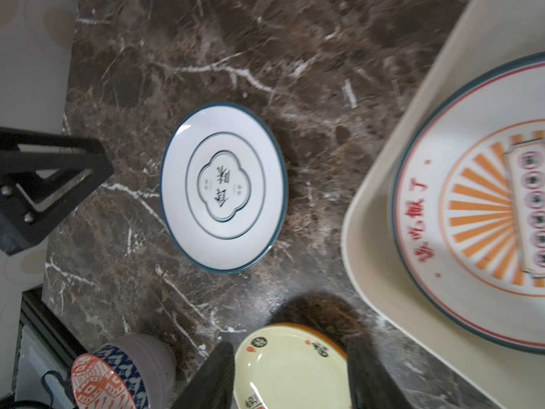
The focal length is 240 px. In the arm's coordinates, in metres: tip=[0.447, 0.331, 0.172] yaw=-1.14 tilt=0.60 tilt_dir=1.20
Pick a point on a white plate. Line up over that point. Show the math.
White plate: at (223, 167)
Spot straight below the gripper: (358, 262)
Error right in the image ≈ -0.154 m
Error up in the image ≈ 0.093 m
Image right, in the arm's axes = (cos(yaw), sin(yaw)) = (cos(-1.14), sin(-1.14)) = (0.418, -0.909)
Image up, in the arm's axes = (-sin(yaw), cos(yaw)) = (0.909, 0.418)
Move = error right × image right + error up × image up = -0.154 × (0.418, -0.909) + 0.093 × (0.909, 0.418) = (0.020, 0.179) m
New position = tip + move = (0.447, 0.331) + (0.020, 0.179) = (0.467, 0.510) m
Distance to move = √(0.020² + 0.179²) = 0.180 m
Lined up before the move (within 0.02 m)? 0.180 ≥ 0.02, so no
